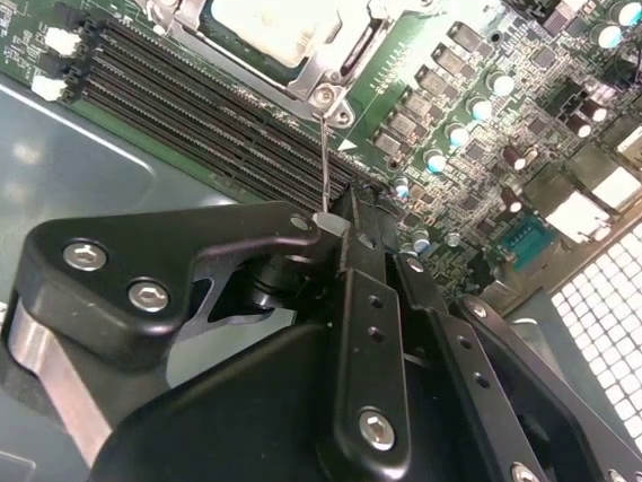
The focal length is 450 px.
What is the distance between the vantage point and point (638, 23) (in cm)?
16.6

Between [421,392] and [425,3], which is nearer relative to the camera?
[421,392]

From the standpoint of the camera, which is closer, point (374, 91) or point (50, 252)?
point (50, 252)

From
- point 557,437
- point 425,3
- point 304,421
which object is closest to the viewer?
point 304,421

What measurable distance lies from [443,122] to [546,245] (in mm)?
79

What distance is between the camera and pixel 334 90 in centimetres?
18.1

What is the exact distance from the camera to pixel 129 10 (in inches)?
6.78

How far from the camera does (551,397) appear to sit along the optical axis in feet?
0.304

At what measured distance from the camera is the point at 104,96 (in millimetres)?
188

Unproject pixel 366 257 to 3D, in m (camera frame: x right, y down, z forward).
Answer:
(0.011, 0.004, 0.112)

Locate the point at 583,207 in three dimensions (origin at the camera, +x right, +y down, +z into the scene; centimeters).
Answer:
(10.8, -1.4, 18.0)

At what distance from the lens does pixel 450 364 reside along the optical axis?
8.4cm

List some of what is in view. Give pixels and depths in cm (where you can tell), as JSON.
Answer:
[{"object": "silvery cpu cover", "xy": [336, 61], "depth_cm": 17.5}, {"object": "thin wire cpu locking lever", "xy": [325, 168]}]

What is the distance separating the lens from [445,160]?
19.4cm

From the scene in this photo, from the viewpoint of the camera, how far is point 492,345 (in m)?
0.105

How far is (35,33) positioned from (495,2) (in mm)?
181

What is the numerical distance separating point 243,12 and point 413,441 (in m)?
0.155
